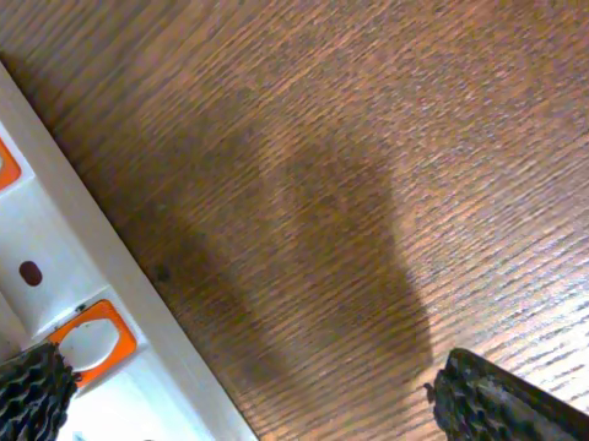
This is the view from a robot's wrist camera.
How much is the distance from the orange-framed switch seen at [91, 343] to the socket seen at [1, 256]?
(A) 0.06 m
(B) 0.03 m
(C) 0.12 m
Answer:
B
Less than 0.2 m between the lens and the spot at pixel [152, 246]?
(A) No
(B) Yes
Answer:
B
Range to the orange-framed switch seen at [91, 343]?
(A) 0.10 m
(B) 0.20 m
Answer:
A
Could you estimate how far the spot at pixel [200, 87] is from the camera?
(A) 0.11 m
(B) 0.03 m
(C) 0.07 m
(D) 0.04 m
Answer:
A
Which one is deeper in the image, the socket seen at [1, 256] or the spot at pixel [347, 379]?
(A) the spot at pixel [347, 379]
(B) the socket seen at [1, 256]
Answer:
A
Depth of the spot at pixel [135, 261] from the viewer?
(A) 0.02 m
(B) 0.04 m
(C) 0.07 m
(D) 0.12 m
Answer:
D
